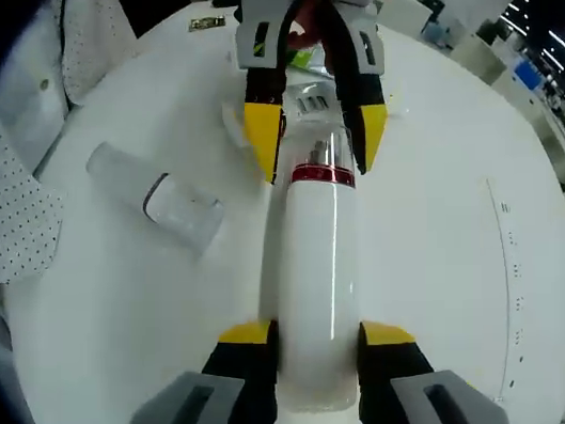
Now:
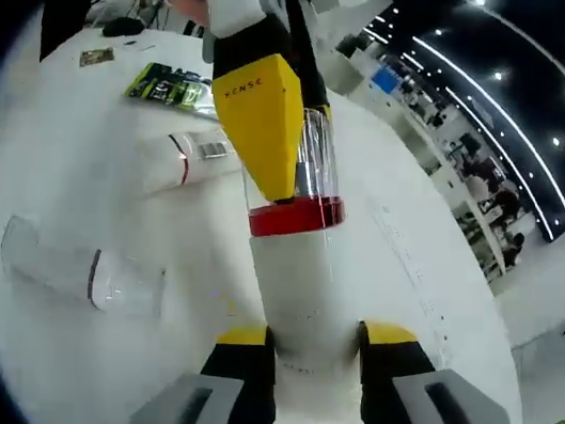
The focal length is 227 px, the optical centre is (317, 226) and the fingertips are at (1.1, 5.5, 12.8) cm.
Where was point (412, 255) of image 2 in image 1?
[520, 274]
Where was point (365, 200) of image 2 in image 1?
[486, 191]
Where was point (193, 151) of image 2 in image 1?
[294, 104]
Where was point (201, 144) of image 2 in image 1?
[299, 98]
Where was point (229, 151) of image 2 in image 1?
[330, 106]
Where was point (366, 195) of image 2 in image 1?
[491, 187]
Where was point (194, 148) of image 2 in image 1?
[294, 102]
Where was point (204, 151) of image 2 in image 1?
[303, 104]
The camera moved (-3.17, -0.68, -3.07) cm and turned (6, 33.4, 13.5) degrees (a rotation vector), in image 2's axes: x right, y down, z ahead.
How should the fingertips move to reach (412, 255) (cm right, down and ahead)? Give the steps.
Same point in image 1: (520, 274)
Lens distortion: too large to triangulate
Depth by eye ~ 34.8 cm
Right of the camera ~ 15.7 cm
Down from the camera ~ 4.9 cm
From the fingertips = (right, down, depth) - fingertips = (15.7, 4.9, 34.8) - (1.1, 5.5, 12.8) = (14.6, -0.6, 22.0) cm
Between the fingers? no
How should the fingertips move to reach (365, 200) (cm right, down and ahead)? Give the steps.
Same point in image 1: (486, 191)
Lens distortion: too large to triangulate
Depth by eye ~ 34.4 cm
Right of the camera ~ 7.5 cm
Down from the camera ~ -4.0 cm
From the fingertips = (right, down, depth) - fingertips = (7.5, -4.0, 34.4) - (1.1, 5.5, 12.8) = (6.4, -9.5, 21.6) cm
Between the fingers? no
